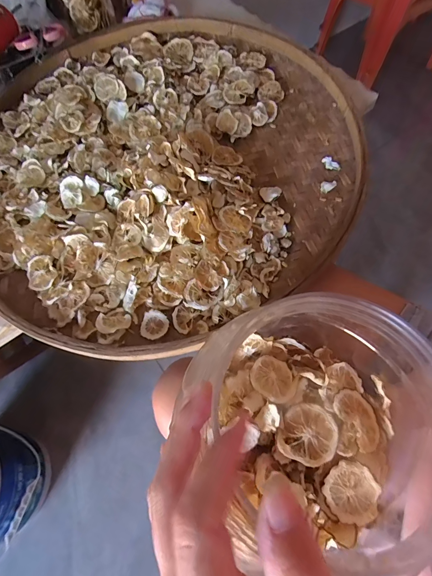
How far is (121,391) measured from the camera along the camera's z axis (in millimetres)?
854

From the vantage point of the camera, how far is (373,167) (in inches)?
39.08

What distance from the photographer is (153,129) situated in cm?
51.6

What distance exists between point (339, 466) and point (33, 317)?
0.393m

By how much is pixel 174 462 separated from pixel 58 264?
1.228ft

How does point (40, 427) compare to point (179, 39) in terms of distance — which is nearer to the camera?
point (179, 39)

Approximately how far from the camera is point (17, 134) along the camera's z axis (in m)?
0.545

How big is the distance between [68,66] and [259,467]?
775mm

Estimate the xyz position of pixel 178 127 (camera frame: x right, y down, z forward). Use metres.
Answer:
(-0.063, -0.273, 0.521)

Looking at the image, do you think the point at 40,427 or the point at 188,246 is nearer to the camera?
the point at 188,246

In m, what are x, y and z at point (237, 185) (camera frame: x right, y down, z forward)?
(0.032, -0.148, 0.442)

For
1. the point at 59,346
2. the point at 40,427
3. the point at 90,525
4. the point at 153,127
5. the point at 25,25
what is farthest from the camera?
the point at 40,427

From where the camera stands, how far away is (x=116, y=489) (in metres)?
0.773

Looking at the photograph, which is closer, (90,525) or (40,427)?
(90,525)

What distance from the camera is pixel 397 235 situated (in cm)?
92.8

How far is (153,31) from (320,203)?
53.8 cm

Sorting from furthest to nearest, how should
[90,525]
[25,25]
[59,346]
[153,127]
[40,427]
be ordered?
[40,427], [90,525], [25,25], [153,127], [59,346]

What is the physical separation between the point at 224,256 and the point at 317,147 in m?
0.261

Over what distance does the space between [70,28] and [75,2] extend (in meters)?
0.082

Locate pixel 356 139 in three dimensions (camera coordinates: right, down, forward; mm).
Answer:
(226, -239, 487)

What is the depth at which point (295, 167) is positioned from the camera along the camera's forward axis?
1.605 feet

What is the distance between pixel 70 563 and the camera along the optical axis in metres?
0.723

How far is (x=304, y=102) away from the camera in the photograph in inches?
21.60
